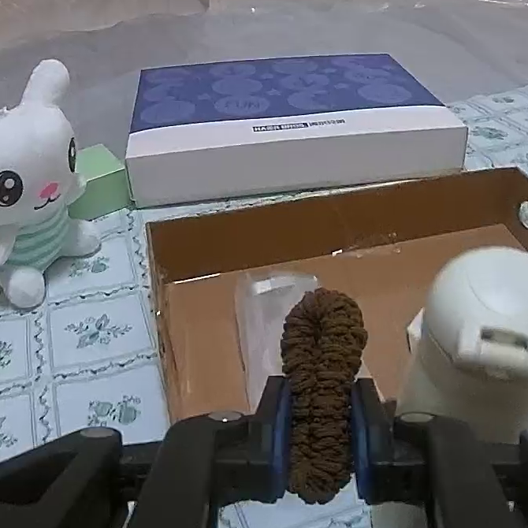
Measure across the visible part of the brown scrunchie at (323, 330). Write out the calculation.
Physical size ≈ 5.0 cm
Edge pixels: (304, 501), (330, 289)
Size in pixels = √((330 − 304)² + (501 − 289)²) = 214 px
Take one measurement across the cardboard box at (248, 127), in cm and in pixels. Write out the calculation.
Physical size ≈ 35.0 cm
Edge pixels: (128, 140), (445, 106)
Size in pixels = √((445 − 128)² + (140 − 106)²) = 319 px
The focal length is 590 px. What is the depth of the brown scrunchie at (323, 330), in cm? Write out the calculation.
Depth = focal length × physical size / size in pixels = 590 × 5.0 / 214 = 13.8 cm
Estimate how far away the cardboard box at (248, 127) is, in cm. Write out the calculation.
Depth = focal length × physical size / size in pixels = 590 × 35.0 / 319 = 64.7 cm
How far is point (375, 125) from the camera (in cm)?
60.3
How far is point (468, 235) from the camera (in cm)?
54.5
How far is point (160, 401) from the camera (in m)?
0.383
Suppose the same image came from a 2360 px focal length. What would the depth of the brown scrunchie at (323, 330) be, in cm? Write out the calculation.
Depth = focal length × physical size / size in pixels = 2360 × 5.0 / 214 = 55.1 cm
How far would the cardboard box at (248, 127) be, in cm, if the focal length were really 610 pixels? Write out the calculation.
Depth = focal length × physical size / size in pixels = 610 × 35.0 / 319 = 66.9 cm
